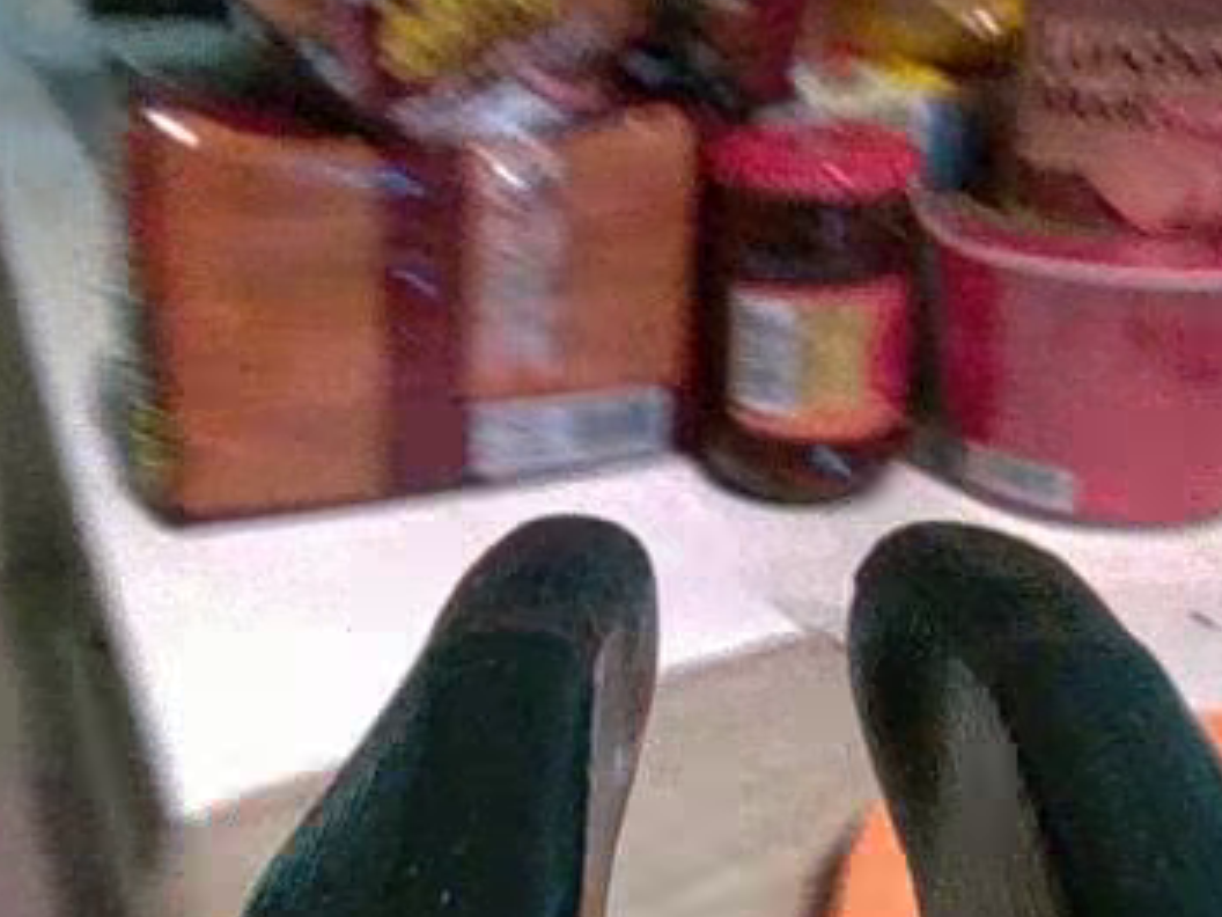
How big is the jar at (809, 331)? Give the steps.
Real size ≈ 11.5 cm
Edge pixels: (805, 502), (814, 127)
Size in pixels = √((814 - 805)² + (502 - 127)²) = 375 px
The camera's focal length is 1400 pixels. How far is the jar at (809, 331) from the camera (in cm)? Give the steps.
Depth = focal length · real size / size in pixels = 1400 · 11.5 / 375 = 42.9 cm
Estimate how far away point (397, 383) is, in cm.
42.0
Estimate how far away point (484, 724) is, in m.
0.070
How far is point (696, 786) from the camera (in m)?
0.310
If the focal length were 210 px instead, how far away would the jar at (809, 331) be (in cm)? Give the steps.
Depth = focal length · real size / size in pixels = 210 · 11.5 / 375 = 6.4 cm
